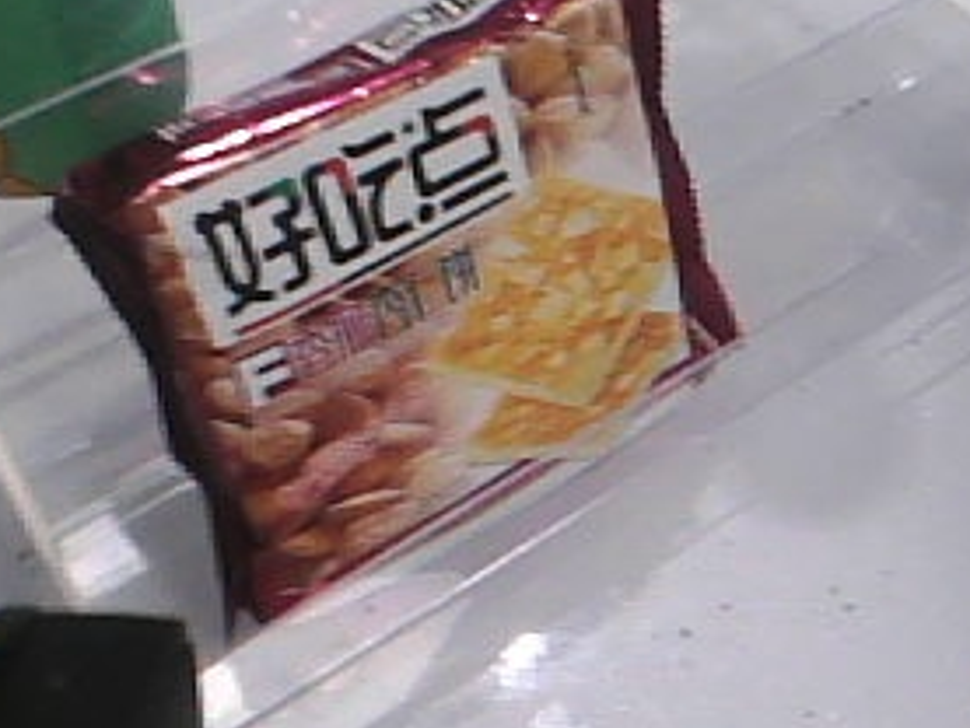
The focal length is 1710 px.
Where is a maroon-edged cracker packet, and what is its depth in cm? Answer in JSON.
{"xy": [407, 274], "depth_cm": 37.4}
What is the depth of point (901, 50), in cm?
56.2
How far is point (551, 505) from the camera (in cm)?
43.9
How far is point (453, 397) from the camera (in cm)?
39.6
